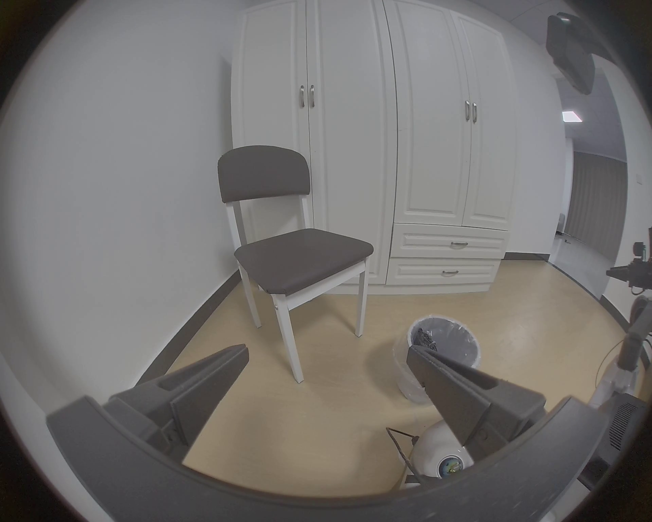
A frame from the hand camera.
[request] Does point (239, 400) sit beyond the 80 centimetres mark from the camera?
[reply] no
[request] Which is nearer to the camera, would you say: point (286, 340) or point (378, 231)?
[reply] point (286, 340)
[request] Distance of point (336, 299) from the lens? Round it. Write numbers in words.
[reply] one hundred two centimetres
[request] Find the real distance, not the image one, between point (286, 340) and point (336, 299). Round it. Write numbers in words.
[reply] fifty-eight centimetres
